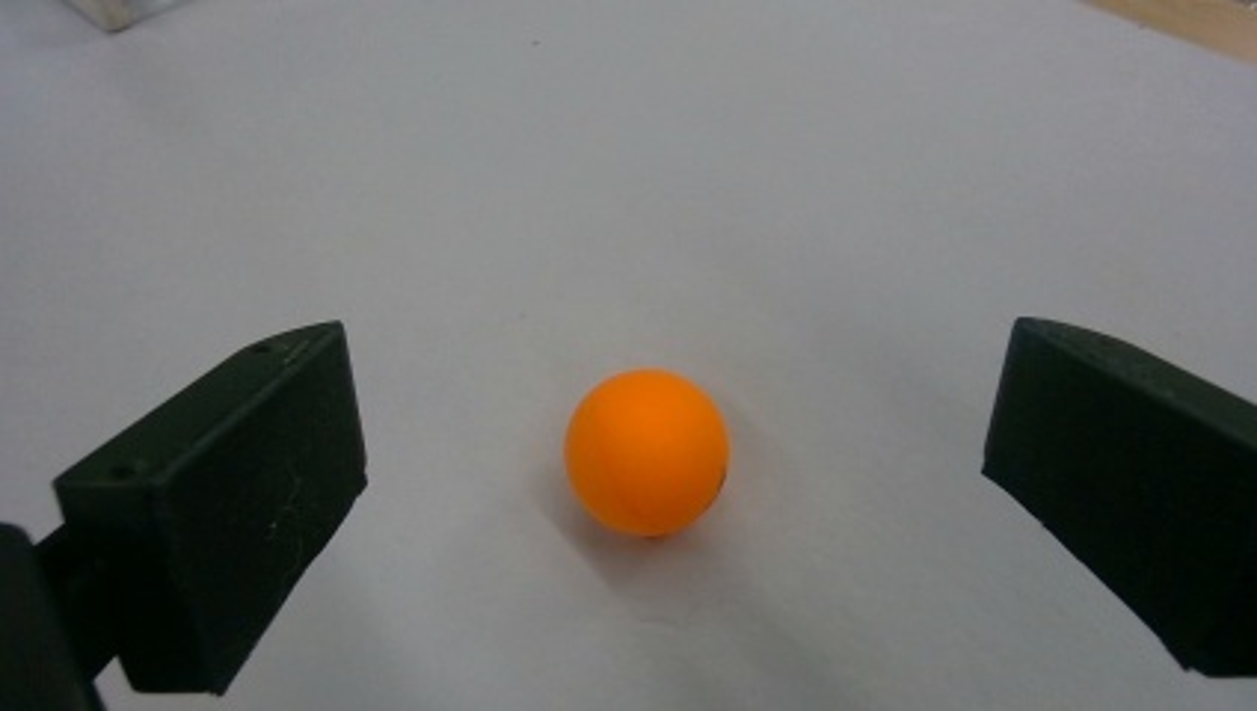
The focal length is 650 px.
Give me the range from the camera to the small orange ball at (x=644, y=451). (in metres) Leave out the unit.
0.144
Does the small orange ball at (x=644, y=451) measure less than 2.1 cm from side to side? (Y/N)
N
